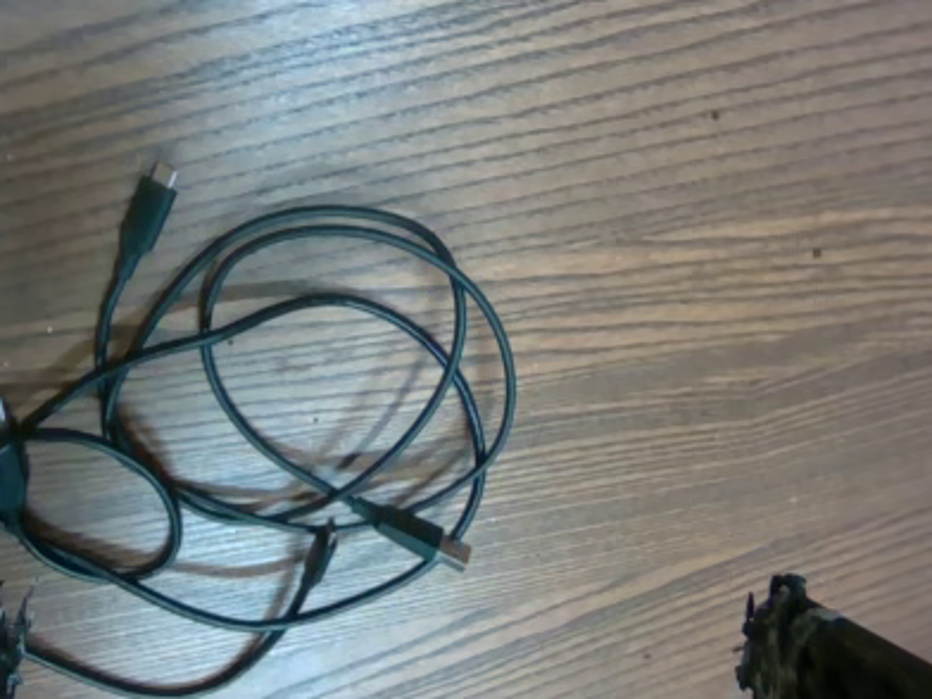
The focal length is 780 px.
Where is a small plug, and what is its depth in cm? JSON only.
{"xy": [417, 533], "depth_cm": 29.5}
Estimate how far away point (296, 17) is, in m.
0.255
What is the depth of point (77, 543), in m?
0.296
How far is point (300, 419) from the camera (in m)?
0.302
